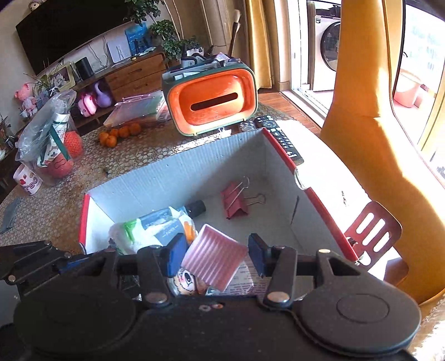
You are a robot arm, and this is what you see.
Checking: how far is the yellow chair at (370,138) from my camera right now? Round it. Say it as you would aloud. sixteen inches
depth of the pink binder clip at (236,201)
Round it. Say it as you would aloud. twelve inches
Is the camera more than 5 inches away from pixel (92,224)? yep
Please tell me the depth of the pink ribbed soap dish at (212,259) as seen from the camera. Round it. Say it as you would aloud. five inches
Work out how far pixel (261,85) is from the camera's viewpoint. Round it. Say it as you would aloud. fifty-seven inches
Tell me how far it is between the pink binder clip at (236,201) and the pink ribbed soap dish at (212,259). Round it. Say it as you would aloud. seven inches
